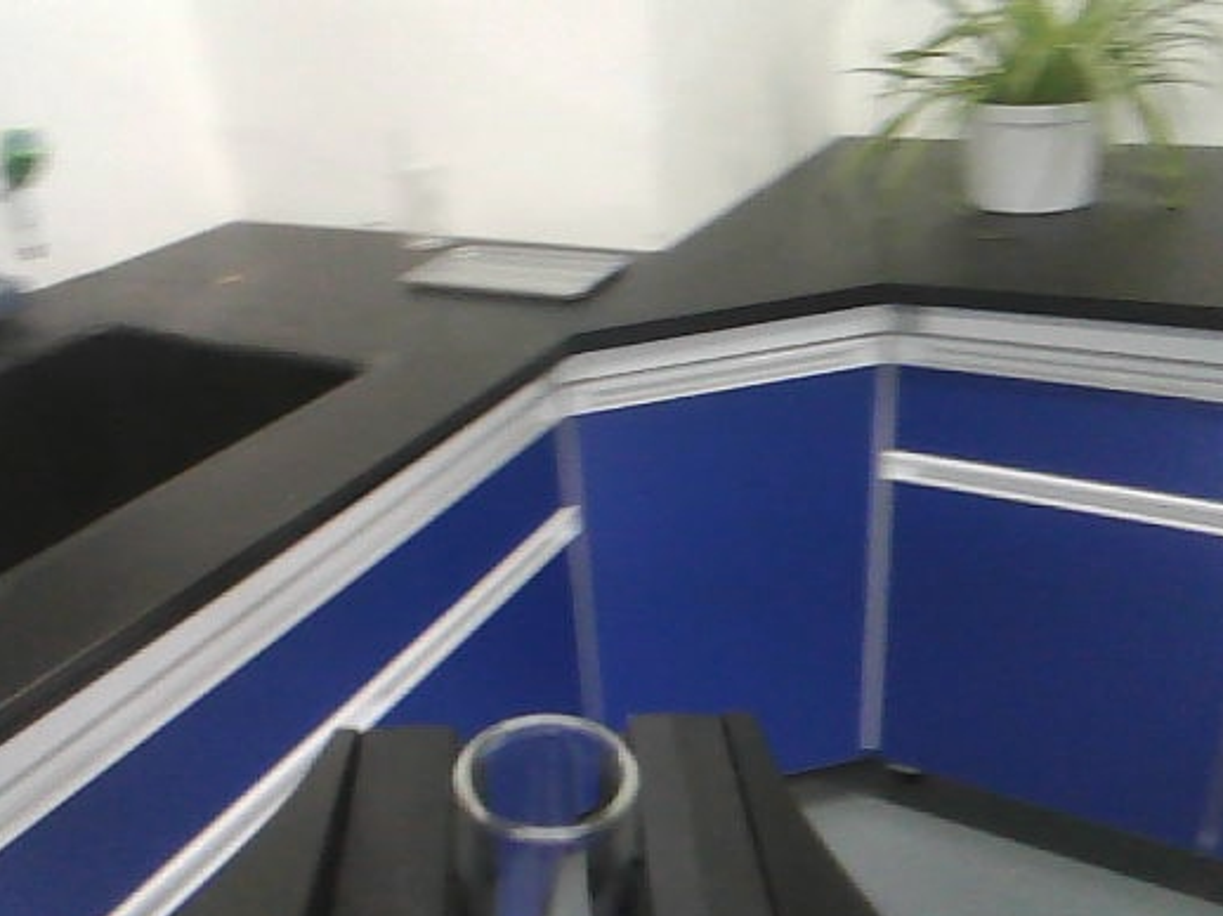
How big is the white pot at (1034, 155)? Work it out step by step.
Real span ≈ 12.3 cm
Opposite edges: (1034, 107), (1034, 213)
Apparent span = 213 - 107 = 106 px
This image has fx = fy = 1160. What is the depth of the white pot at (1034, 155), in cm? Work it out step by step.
Depth = focal length × real span / apparent span = 1160 × 12.3 / 106 = 134.6 cm
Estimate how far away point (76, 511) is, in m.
1.317
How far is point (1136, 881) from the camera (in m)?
1.501
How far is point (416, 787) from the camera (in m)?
0.099
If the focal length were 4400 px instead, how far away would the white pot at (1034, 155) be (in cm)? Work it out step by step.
Depth = focal length × real span / apparent span = 4400 × 12.3 / 106 = 510.6 cm
